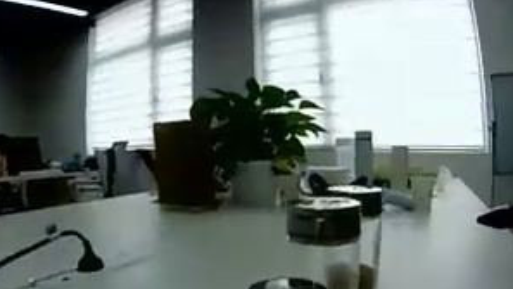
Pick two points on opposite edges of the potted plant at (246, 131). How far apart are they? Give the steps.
Actual size ≈ 33.3 cm
Opposite edges: (199, 99), (294, 165)
Apparent size = √((294 − 199)² + (165 − 99)²) = 116 px
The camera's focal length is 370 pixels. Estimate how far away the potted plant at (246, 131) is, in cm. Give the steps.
Distance = focal length × actual size / apparent size = 370 × 33.3 / 116 = 106.2 cm
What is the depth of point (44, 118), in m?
4.41
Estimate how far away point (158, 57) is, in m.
3.31
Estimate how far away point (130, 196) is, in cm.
126.1
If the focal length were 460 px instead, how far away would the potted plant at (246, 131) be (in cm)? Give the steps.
Distance = focal length × actual size / apparent size = 460 × 33.3 / 116 = 132.1 cm
